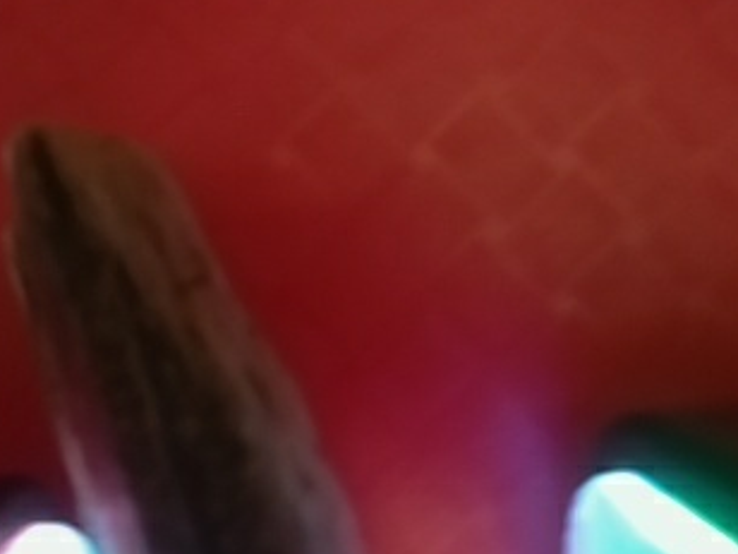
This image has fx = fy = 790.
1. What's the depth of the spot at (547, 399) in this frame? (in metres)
0.066 metres
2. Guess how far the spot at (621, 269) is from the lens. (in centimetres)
6.5 centimetres
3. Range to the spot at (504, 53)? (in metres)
0.064 metres
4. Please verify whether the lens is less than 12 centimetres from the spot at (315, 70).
yes
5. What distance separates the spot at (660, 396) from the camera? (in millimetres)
67 millimetres
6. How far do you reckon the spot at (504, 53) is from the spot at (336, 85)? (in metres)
0.014 metres
